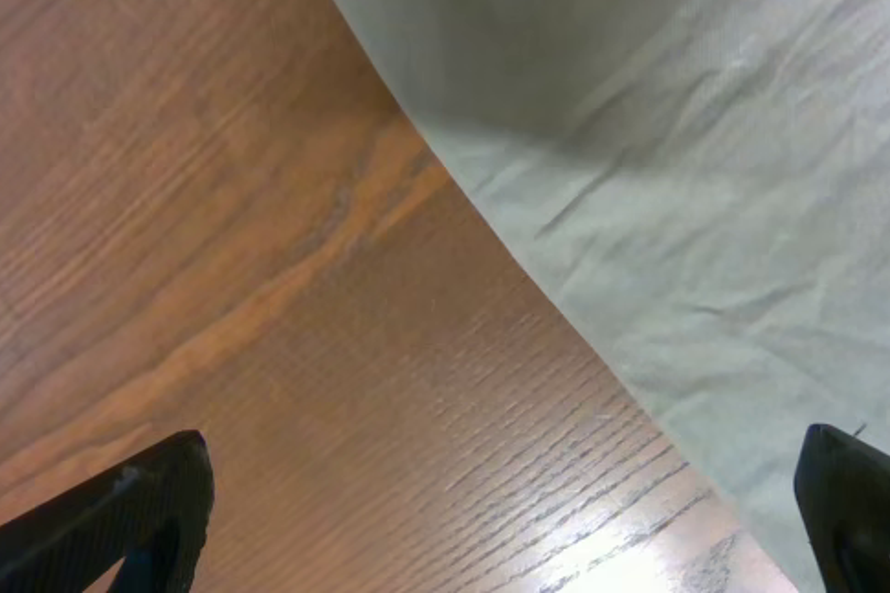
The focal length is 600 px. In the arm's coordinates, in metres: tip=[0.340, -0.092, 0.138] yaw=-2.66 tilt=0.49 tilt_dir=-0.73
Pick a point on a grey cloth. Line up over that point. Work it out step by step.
Grey cloth: pixel (755, 122)
Spot straight below the gripper: (567, 357)
Gap right in the picture ≈ 0.067 m
Gap up in the picture ≈ 0.087 m
Picture right, in the arm's axes = (cos(yaw), sin(yaw)) = (cos(-2.66), sin(-2.66)) = (-0.886, -0.463)
Picture up, in the arm's axes = (-sin(yaw), cos(yaw)) = (0.463, -0.886)
Move = gap right × picture right + gap up × picture up = 0.067 × (-0.886, -0.463) + 0.087 × (0.463, -0.886) = (-0.019, -0.108) m
New position = tip + move = (0.340, -0.092) + (-0.019, -0.108) = (0.321, -0.200) m
Distance to move = √((-0.019)² + (-0.108)²) = 0.110 m
Lined up to begin with (within 0.02 m)? 0.110 ≥ 0.02, so no
